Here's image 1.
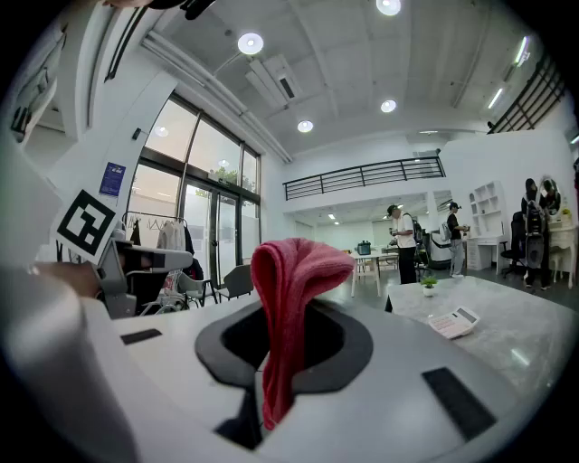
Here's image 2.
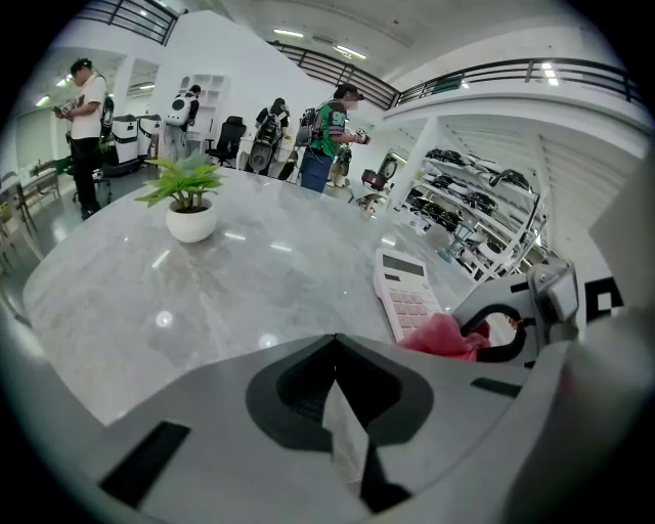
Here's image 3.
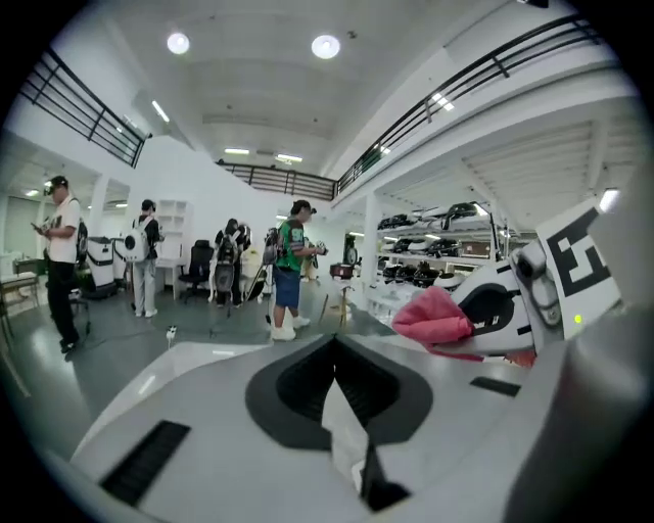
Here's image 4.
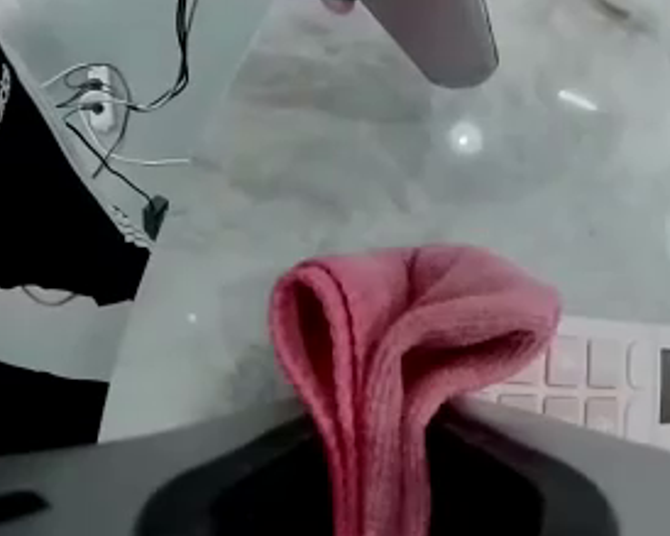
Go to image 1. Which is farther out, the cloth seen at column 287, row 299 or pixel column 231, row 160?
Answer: pixel column 231, row 160
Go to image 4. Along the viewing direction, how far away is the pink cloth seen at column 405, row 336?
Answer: 9 centimeters
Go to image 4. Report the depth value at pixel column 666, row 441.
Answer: 11 centimeters
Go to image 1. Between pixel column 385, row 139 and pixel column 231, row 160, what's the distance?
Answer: 524 centimeters
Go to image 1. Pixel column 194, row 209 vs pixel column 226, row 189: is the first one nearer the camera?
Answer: yes
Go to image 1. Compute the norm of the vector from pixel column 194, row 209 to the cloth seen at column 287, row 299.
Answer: 322 centimeters
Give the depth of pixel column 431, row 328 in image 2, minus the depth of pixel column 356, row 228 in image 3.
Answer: -534 centimeters
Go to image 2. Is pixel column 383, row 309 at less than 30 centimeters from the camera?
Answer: yes
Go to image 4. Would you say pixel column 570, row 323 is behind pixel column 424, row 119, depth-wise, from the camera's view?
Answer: no
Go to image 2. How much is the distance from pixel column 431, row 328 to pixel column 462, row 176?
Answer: 258 centimeters
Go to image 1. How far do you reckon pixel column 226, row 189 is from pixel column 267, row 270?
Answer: 367 centimeters
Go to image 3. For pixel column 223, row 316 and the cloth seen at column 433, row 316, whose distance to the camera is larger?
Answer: pixel column 223, row 316
